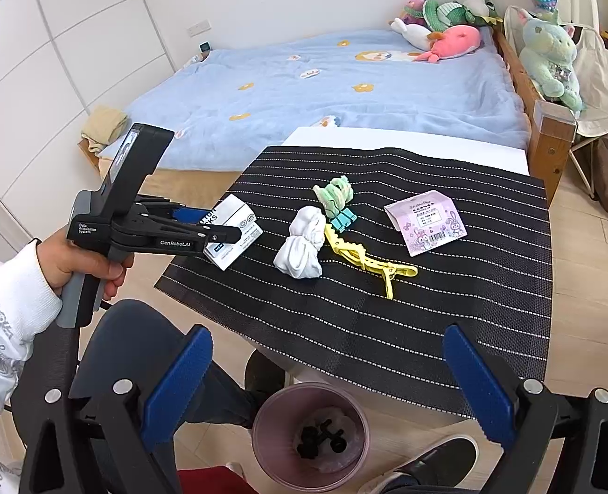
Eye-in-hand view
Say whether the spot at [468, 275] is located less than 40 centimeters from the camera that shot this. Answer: Yes.
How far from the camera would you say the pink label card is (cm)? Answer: Approximately 26.1 centimeters.
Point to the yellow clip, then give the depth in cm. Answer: [367, 262], 25.6 centimeters
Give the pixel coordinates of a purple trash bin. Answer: [310, 437]
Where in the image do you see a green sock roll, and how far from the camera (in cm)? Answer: [335, 194], 30.8 centimeters
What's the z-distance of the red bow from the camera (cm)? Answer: Not in the image.
